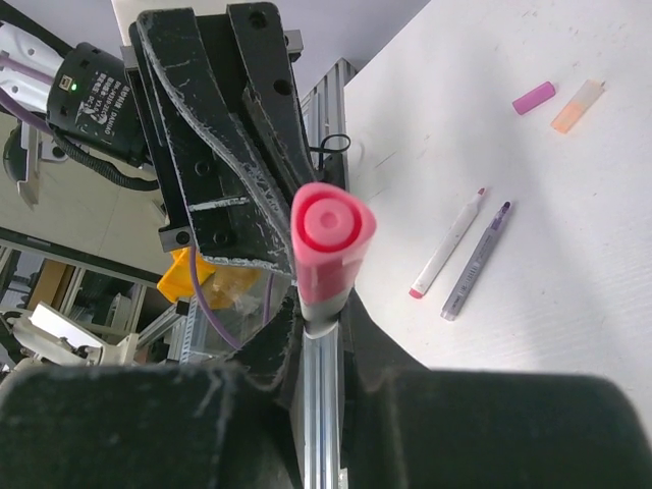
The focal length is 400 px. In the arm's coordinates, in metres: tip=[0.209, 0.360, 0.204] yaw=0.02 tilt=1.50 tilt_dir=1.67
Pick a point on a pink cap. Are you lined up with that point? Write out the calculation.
Pink cap: at (333, 226)
Where the gripper would land, going straight down: (550, 380)
Error right in the picture ≈ 0.070 m, ignoring height (the point only appears left of the landing spot because of the viewpoint)
Error up in the picture ≈ -0.035 m, ignoring height (the point only appears above the landing spot because of the viewpoint)
Picture right, in the arm's axes = (cos(yaw), sin(yaw)) = (cos(0.02), sin(0.02)) = (1.000, 0.020)
Picture up, in the arm's axes = (-sin(yaw), cos(yaw)) = (-0.020, 1.000)
Move = error right · picture right + error up · picture up = 0.070 · (1.000, 0.020) + (-0.035) · (-0.020, 1.000) = (0.071, -0.034) m
Target = tip + move = (0.209, 0.360) + (0.071, -0.034) = (0.280, 0.326) m
Length of the move = √(0.071² + (-0.034)²) = 0.079 m
Lined up (within 0.02 m)? 0.079 ≥ 0.02, so no
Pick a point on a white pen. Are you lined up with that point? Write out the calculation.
White pen: at (435, 264)
Where the gripper would land, going straight down: (550, 380)
Error right in the picture ≈ -0.063 m
Error up in the picture ≈ 0.110 m
Picture right, in the arm's axes = (cos(yaw), sin(yaw)) = (cos(0.02), sin(0.02)) = (1.000, 0.020)
Picture up, in the arm's axes = (-sin(yaw), cos(yaw)) = (-0.020, 1.000)
Move = error right · picture right + error up · picture up = -0.063 · (1.000, 0.020) + 0.110 · (-0.020, 1.000) = (-0.065, 0.109) m
Target = tip + move = (0.209, 0.360) + (-0.065, 0.109) = (0.144, 0.469) m
Length of the move = √((-0.065)² + 0.109²) = 0.127 m
Lined up (within 0.02 m)? 0.127 ≥ 0.02, so no
